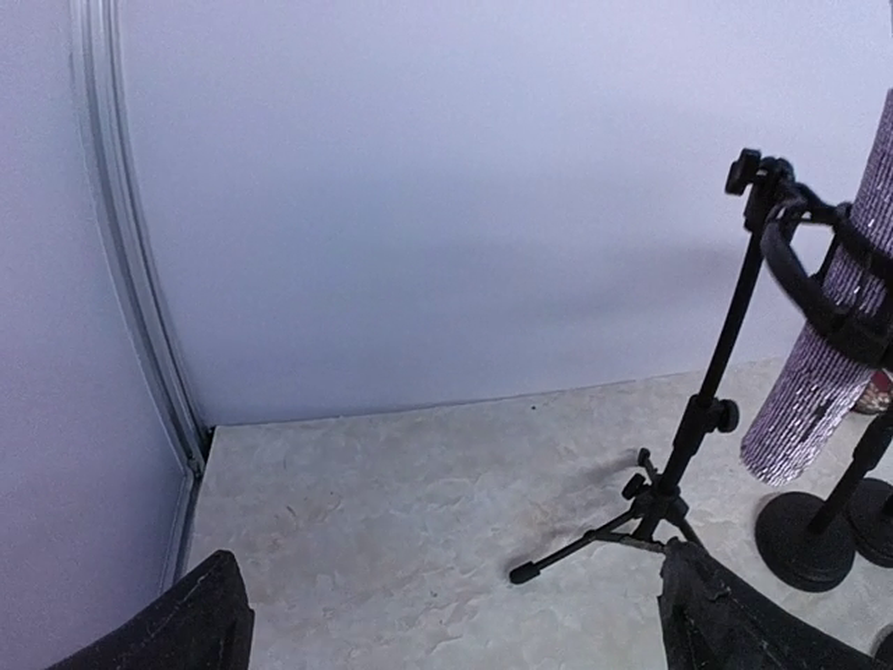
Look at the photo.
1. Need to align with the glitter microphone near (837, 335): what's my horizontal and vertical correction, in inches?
right 4.8, up 1.3
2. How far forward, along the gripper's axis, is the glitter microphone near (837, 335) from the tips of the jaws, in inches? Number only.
1.9
